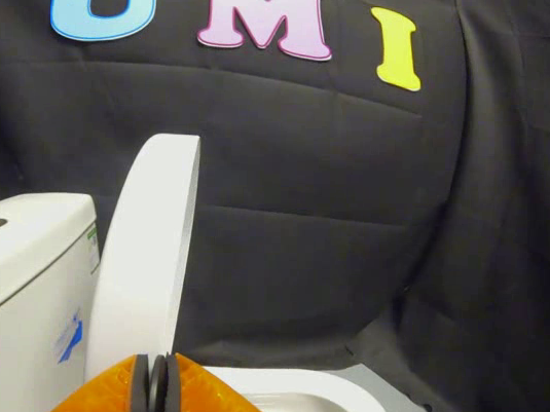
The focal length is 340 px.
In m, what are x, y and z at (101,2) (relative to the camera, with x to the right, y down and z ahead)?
(-0.377, -0.619, 0.633)

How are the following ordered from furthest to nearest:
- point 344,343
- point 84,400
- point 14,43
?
1. point 344,343
2. point 14,43
3. point 84,400

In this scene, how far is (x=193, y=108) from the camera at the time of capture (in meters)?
0.74

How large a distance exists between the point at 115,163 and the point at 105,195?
9.0 cm

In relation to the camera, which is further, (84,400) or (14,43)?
(14,43)

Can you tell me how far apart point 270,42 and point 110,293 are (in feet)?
2.72

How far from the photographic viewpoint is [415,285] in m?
1.06

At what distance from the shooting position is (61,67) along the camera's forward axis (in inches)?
24.51

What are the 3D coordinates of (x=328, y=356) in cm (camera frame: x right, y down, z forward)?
(20.8, 53.5, 98.8)

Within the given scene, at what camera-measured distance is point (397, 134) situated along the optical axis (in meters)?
0.90

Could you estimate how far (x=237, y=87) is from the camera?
760 mm

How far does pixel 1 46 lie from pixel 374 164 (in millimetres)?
1038

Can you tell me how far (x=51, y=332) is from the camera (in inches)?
9.53

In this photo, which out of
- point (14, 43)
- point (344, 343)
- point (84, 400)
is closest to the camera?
point (84, 400)

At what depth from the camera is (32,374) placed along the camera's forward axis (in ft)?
0.65

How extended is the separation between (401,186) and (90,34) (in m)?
0.93

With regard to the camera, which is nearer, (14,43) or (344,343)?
(14,43)

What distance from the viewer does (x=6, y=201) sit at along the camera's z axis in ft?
1.06

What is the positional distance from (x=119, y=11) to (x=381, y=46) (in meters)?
0.72

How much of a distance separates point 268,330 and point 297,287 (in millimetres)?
173

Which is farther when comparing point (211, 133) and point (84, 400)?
point (211, 133)

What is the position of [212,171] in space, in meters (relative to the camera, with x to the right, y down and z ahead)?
(-0.143, -0.094, 0.772)

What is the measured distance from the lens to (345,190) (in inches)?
34.53
